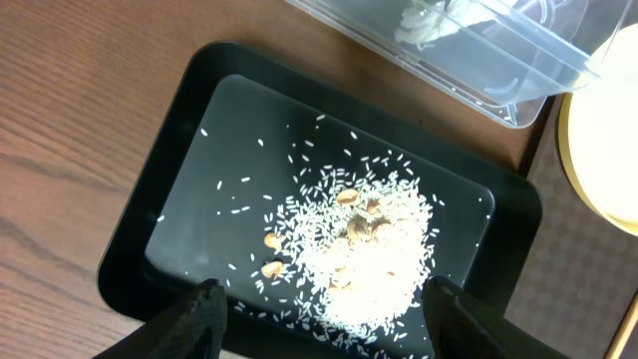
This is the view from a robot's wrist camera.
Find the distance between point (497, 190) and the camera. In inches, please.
around 10.4in

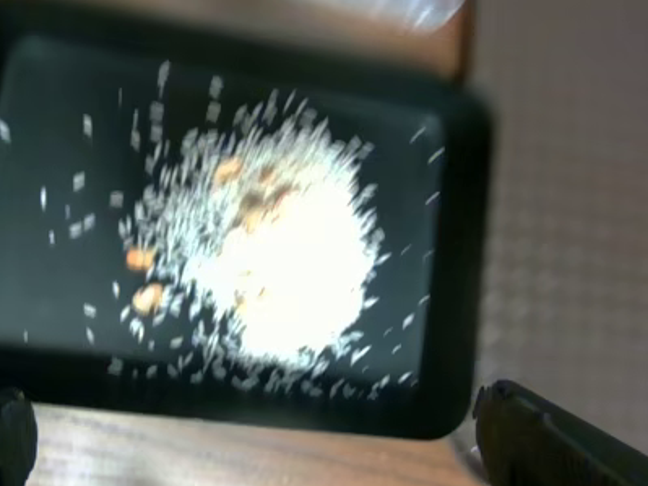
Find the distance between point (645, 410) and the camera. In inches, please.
around 13.8in

